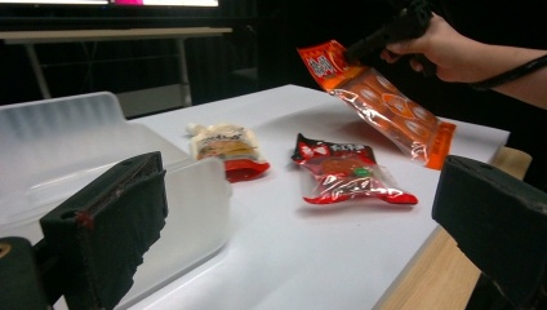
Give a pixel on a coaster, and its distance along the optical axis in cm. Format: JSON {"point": null, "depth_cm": null}
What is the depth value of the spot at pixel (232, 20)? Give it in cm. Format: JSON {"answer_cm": 139.1}
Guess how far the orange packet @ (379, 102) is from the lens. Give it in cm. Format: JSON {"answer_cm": 43.0}
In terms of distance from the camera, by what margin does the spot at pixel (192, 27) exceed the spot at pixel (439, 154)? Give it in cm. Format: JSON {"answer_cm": 90.3}
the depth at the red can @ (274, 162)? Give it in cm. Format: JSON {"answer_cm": null}
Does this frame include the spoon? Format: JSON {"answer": false}
